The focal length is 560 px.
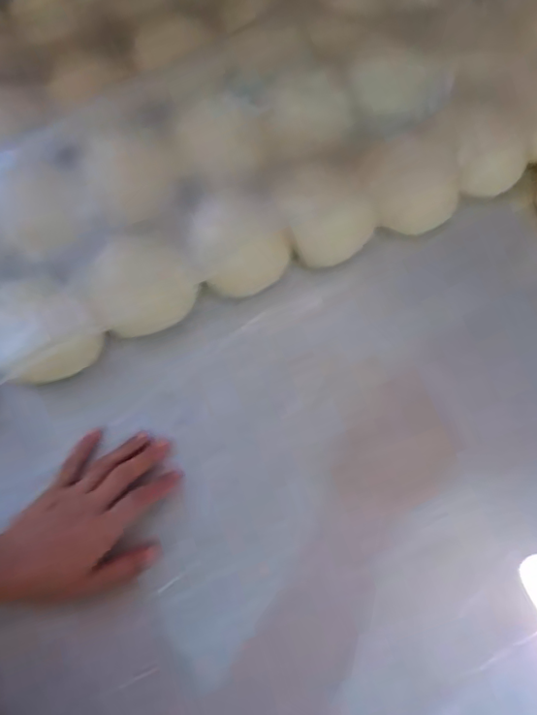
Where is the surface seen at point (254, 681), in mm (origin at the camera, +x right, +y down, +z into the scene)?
(-11, 265, 457)

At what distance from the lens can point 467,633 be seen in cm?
46.3

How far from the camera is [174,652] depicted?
0.455 metres

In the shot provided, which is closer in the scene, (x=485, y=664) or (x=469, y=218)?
(x=485, y=664)

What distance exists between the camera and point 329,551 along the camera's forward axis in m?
0.478

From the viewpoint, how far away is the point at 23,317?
459 mm

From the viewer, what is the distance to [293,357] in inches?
20.45

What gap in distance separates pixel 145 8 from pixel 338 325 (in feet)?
1.176

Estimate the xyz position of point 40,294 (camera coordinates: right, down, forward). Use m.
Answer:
(-0.191, -0.053, 0.467)

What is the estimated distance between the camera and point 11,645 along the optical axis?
1.396 feet

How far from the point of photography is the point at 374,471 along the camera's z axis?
1.614ft

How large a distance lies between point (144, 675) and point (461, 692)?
0.257 metres

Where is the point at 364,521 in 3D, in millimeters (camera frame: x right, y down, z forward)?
(83, 142, 483)

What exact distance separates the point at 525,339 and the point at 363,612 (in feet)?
0.919

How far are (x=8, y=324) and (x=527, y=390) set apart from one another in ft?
1.483

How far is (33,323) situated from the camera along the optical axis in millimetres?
459

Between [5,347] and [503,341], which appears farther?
[503,341]

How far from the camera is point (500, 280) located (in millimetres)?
525

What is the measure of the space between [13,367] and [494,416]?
1.352 feet

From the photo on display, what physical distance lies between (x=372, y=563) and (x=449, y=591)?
0.067 m

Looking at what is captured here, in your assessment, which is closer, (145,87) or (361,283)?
(145,87)
